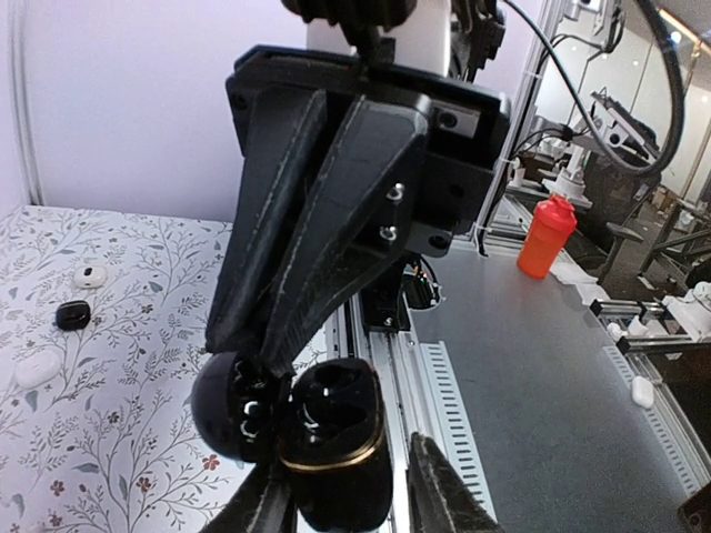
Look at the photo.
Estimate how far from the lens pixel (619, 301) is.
Close to 66.4 cm.
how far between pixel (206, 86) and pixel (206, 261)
It comes to 31.7 cm.
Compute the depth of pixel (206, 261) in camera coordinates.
It's roughly 59.0 cm from the lens.
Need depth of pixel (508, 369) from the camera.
Close to 50.2 cm.
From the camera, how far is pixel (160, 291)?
The depth is 51.2 cm.
